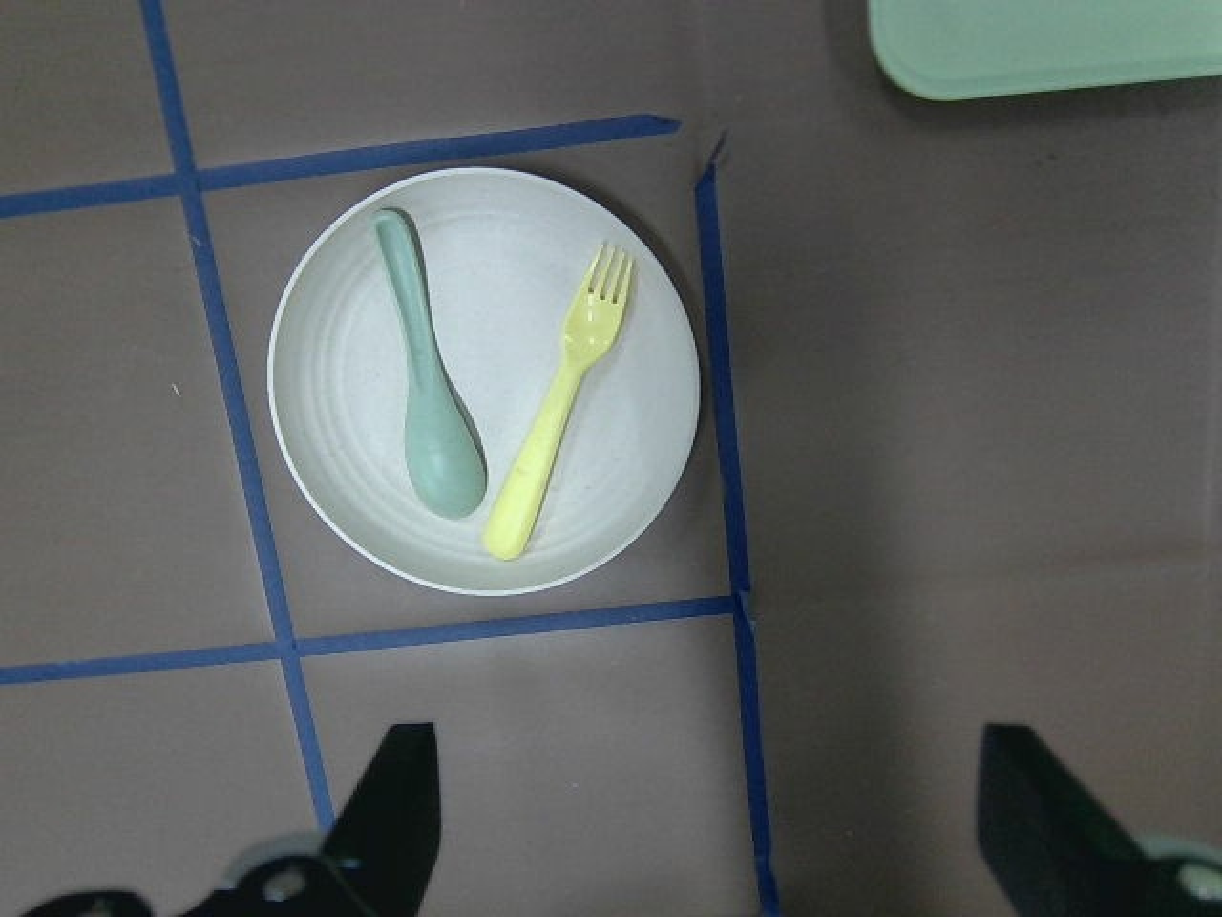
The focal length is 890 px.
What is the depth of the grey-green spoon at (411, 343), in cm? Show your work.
True size ~ 15.0 cm
Opposite edges: (376, 215), (460, 517)
Size in pixels = sqrt((460 - 376)**2 + (517 - 215)**2) = 313 px
Distance from the camera = focal length * true size / size in pixels = 890 * 15.0 / 313 = 42.7 cm
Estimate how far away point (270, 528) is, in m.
0.462
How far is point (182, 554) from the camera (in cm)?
46.4
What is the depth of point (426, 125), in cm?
41.4
